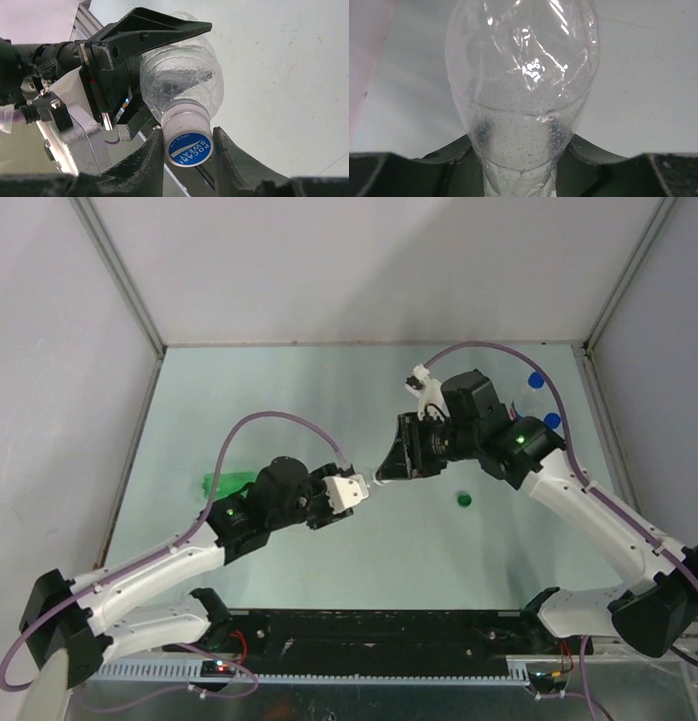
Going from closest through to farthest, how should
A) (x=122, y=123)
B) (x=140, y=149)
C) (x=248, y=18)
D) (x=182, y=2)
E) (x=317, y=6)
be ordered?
(x=140, y=149), (x=122, y=123), (x=317, y=6), (x=248, y=18), (x=182, y=2)

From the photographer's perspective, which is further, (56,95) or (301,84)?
(301,84)

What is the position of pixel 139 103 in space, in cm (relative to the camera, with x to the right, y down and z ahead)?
(-3.2, 0.5, 22.5)

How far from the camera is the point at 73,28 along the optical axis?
29.24 inches

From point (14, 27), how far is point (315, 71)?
0.713 metres

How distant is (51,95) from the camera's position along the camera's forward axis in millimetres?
150

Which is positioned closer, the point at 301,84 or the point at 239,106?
the point at 301,84

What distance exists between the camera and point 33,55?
0.220m

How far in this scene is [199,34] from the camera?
0.747 feet

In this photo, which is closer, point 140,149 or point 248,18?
point 140,149

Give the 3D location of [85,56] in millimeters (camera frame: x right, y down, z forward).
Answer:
(-66, -31, 179)

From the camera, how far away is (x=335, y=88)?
0.978ft

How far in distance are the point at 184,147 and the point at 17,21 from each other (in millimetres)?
696

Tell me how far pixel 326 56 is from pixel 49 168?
38.81 inches

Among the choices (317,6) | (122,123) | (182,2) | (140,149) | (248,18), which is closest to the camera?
(140,149)

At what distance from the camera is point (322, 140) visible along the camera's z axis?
12.32 inches

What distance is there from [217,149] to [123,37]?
4.38 inches

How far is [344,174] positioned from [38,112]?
35.7 centimetres

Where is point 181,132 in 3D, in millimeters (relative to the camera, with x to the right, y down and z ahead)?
(4, 18, 126)

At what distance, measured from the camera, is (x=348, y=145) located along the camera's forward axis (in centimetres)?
29.3

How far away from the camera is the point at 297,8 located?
0.323 metres

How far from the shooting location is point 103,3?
63.1cm

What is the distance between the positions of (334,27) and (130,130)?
0.945ft
